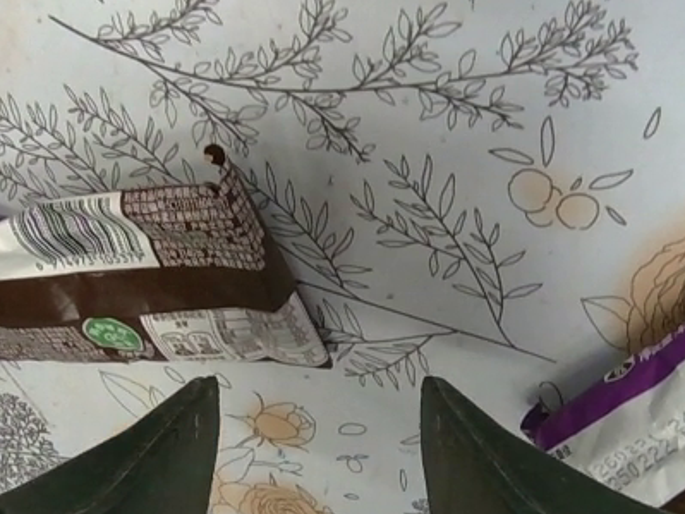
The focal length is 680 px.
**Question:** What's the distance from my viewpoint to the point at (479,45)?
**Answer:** 5.2 inches, roughly.

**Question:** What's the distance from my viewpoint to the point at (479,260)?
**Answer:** 6.0 inches, roughly.

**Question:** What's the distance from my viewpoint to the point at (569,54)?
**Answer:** 5.0 inches, roughly.

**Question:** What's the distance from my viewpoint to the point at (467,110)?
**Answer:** 5.4 inches, roughly.

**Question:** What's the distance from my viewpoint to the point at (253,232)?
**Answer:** 5.7 inches, roughly.

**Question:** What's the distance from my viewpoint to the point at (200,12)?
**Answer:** 5.6 inches, roughly.

